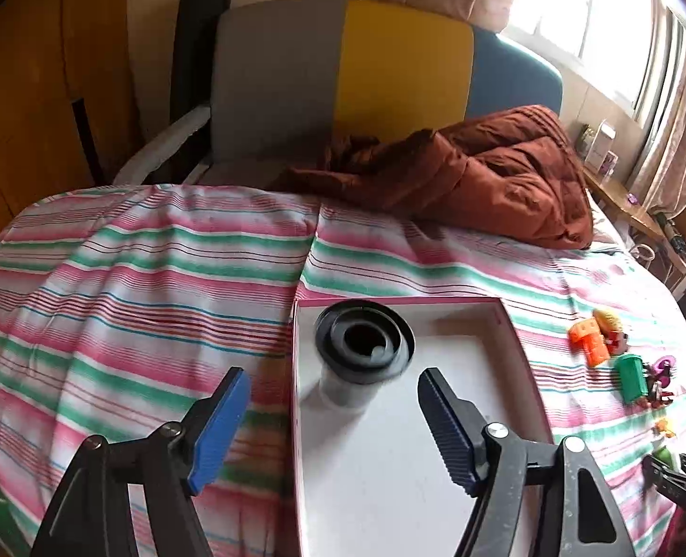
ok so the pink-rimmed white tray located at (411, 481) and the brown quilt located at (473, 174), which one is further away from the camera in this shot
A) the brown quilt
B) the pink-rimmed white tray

A

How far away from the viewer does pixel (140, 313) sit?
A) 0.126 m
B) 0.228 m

B

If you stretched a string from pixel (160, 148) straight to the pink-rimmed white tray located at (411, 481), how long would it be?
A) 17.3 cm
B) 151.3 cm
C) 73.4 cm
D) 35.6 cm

C

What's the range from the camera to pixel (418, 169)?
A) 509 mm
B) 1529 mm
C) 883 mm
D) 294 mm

D

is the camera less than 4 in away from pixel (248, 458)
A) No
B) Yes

A

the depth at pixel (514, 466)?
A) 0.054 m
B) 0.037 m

A

